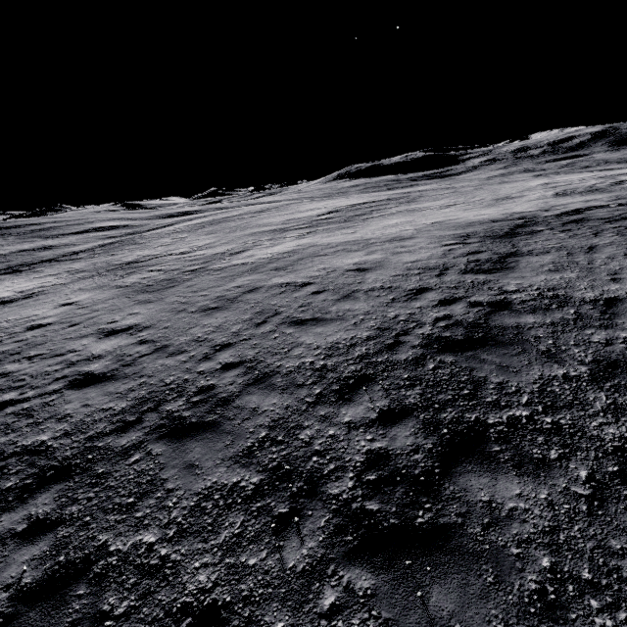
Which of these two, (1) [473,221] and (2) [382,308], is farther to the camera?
(1) [473,221]

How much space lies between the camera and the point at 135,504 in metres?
4.89

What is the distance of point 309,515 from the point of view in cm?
426

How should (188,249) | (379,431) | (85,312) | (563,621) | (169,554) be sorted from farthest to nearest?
(188,249)
(85,312)
(379,431)
(169,554)
(563,621)

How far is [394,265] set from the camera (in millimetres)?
11672

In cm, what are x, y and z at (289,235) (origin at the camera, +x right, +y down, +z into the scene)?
(-167, -542, 2181)

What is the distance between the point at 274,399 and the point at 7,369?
31.9ft

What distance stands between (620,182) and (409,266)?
21139 millimetres

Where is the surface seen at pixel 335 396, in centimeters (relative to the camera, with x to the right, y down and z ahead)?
(43, 161, 609)

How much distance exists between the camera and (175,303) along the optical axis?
1263 centimetres

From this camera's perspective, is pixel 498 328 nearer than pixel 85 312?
Yes

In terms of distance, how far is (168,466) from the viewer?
17.7 feet

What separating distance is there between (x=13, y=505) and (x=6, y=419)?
3.27 metres

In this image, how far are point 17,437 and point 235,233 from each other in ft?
77.9

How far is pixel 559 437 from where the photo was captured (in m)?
4.54

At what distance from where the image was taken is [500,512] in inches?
152

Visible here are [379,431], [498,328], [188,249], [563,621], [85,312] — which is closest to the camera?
[563,621]

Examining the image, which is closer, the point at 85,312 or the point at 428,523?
the point at 428,523

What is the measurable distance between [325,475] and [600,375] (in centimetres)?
489

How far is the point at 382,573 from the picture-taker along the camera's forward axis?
357cm

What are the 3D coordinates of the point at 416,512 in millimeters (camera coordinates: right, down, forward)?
(1334, 2574, 4047)

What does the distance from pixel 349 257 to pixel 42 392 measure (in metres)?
11.3

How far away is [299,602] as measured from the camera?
11.4 ft
